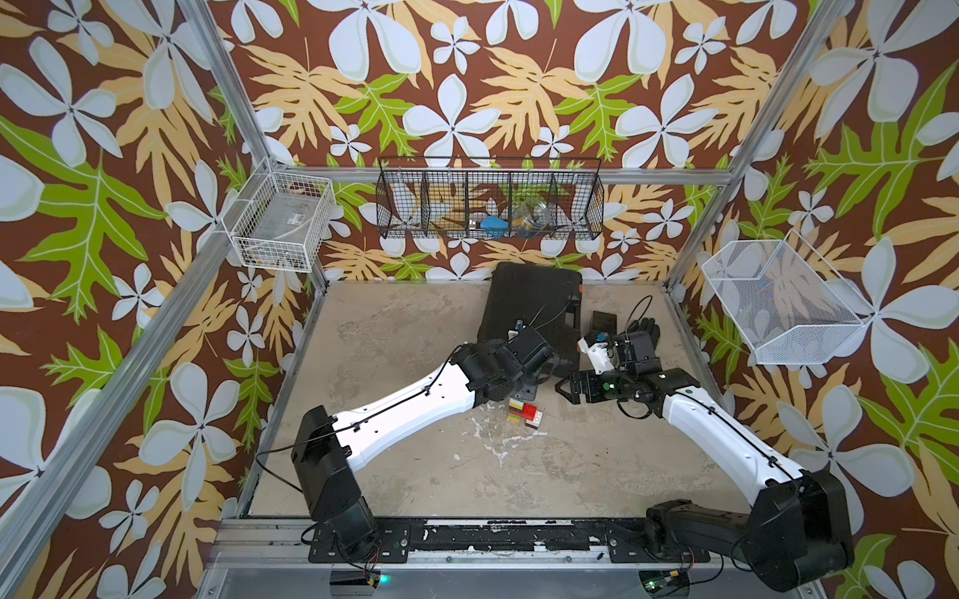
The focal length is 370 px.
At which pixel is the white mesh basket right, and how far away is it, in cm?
(784, 302), 80.4 cm
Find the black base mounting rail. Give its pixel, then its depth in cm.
(620, 541), 75.2 cm
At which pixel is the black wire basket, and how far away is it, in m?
(446, 197), 0.975 m
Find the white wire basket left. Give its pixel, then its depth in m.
(275, 219), 0.869 m
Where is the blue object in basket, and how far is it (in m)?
(492, 224), 0.959 m
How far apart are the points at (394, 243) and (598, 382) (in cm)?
74.5
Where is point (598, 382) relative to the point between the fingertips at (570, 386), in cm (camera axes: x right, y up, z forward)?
3.2, 2.6, -10.0
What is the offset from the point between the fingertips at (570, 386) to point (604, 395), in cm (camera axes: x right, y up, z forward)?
4.3, 0.1, -10.7
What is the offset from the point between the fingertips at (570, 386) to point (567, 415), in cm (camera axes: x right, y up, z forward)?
1.6, -9.1, 9.3
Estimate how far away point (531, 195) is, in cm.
97.4
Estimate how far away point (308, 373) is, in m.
1.033
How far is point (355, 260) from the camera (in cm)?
119.7
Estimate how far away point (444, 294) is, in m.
1.200
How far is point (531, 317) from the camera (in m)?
1.040
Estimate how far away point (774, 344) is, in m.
0.667
